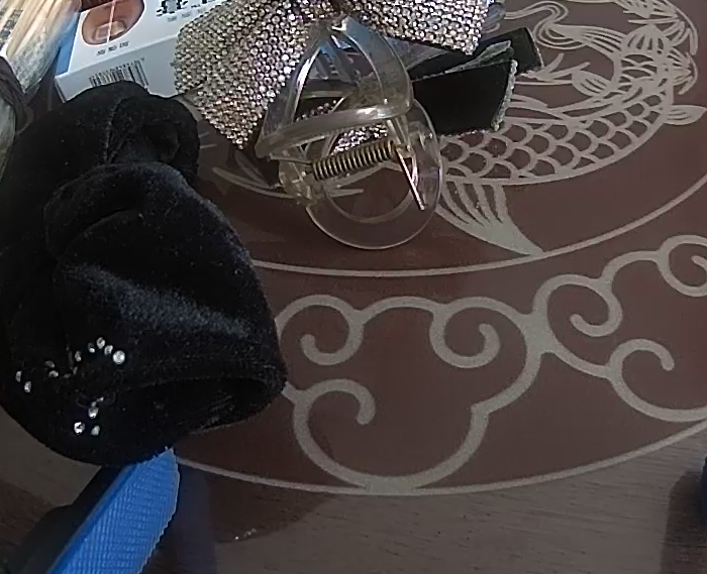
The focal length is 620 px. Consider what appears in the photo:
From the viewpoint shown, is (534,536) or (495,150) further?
(495,150)

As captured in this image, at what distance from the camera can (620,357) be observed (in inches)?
4.85

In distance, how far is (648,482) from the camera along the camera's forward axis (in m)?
0.11

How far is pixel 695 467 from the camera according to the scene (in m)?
0.11

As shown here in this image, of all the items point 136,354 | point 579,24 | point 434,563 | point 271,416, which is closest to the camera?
point 136,354

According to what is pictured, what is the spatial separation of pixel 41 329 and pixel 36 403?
0.01m

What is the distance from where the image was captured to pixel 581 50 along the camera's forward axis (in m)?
0.18

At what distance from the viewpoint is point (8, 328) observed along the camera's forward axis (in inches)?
3.27

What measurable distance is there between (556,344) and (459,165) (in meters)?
0.06

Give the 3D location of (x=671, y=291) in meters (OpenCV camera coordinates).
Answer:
(0.073, 0.001, 0.131)

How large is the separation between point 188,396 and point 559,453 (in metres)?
0.07

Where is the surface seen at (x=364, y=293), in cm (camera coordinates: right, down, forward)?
(0.2, 0.1, 14.0)

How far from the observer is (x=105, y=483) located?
0.306 ft

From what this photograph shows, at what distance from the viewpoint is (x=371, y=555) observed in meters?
0.11

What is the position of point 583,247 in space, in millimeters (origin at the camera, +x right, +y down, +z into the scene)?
(54, -9, 140)

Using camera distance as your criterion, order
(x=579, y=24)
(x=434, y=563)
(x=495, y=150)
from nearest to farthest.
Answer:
(x=434, y=563), (x=495, y=150), (x=579, y=24)

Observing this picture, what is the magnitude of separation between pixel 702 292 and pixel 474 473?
0.228 feet

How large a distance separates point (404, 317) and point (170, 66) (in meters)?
0.11

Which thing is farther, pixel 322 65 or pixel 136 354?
pixel 322 65

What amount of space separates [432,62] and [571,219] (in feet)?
0.17

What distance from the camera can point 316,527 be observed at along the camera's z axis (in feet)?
0.36

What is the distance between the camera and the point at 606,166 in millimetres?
153

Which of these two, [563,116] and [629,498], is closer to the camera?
[629,498]
